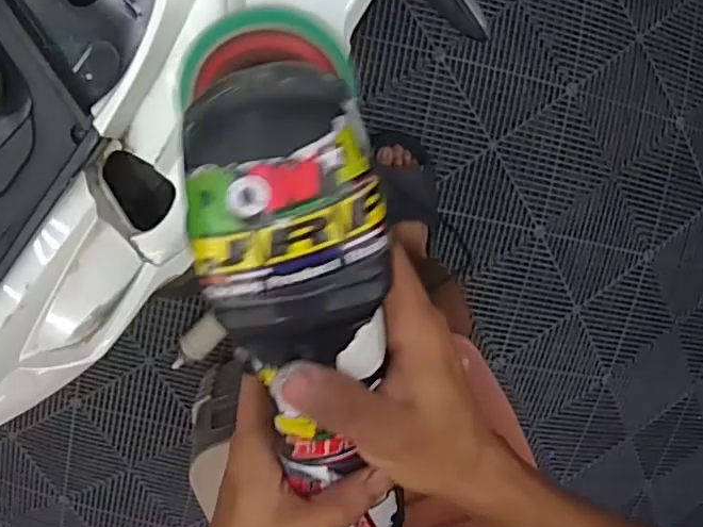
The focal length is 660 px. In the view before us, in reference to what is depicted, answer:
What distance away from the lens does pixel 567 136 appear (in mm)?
1206

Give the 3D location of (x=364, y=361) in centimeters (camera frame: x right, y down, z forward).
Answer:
(0.6, 4.0, 26.9)

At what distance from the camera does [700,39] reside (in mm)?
1169

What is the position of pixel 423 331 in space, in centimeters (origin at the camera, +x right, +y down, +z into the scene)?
(3.2, 3.0, 28.5)

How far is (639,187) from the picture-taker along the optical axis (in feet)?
4.08

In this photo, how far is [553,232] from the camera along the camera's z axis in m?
1.25

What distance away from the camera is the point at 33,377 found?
40.2 cm

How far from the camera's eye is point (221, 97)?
0.23 meters

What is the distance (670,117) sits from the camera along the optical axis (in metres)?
1.20

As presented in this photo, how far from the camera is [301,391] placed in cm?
25.0

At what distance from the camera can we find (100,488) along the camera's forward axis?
1.30 metres

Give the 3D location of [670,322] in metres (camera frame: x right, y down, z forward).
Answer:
(0.709, 0.144, 1.318)
